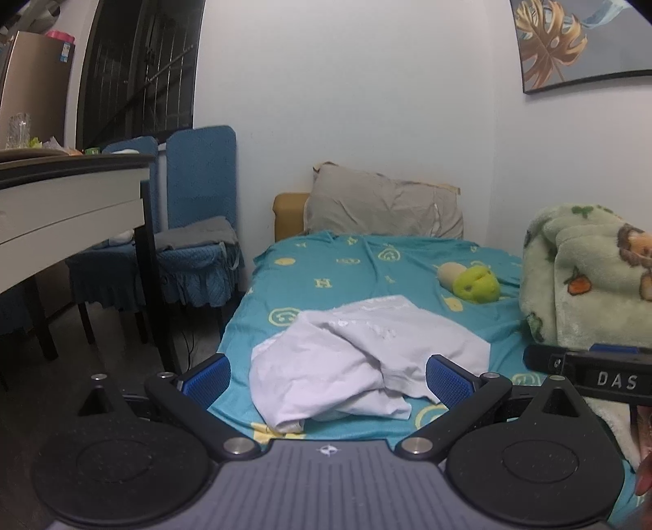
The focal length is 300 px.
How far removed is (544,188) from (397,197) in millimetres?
674

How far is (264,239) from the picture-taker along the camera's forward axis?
151.9 cm

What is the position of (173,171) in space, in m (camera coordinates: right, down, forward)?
(-0.774, -0.554, 1.313)

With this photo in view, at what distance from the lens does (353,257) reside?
1.06 meters

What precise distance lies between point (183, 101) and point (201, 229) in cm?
74.3

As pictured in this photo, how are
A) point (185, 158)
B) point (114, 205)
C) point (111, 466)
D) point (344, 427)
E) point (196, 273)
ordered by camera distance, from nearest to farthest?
point (111, 466) → point (344, 427) → point (114, 205) → point (196, 273) → point (185, 158)

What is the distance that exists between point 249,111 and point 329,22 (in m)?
0.64

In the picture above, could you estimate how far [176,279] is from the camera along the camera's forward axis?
3.625 feet

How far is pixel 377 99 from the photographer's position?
127.3 centimetres

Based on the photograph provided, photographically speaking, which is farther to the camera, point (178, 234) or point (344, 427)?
point (178, 234)

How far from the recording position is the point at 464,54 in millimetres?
1152

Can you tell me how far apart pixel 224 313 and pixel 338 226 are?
617mm

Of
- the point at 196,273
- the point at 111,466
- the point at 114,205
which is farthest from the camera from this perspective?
the point at 196,273

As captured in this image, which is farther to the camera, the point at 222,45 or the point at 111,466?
the point at 222,45

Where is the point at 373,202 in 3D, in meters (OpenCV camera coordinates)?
(0.193, -0.339, 1.253)

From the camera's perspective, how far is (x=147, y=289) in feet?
2.79

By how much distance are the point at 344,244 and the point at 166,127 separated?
3.881ft

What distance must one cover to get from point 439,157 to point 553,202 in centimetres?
62.0

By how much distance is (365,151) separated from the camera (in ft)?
4.48

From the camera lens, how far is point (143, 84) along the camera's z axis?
1225 mm

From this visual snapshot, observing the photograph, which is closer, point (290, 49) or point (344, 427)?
point (344, 427)

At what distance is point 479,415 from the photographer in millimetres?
72

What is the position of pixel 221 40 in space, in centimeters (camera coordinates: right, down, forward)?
(-55.2, -124.4, 112.0)
